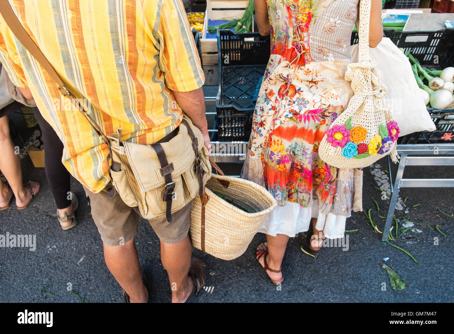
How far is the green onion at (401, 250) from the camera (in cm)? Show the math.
Endpoints: (387, 240), (418, 262)
True span ≈ 28.2 cm
Apparent span = √((418 - 387)² + (262 - 240)²) = 38 px
Focal length ≈ 310 px
Depth = focal length · true span / apparent span = 310 · 28.2 / 38 = 230.1 cm
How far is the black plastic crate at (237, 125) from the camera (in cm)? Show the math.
Endpoints: (217, 123), (252, 123)
True span ≈ 22.3 cm
Apparent span = 252 - 217 = 35 px
Depth = focal length · true span / apparent span = 310 · 22.3 / 35 = 197.5 cm
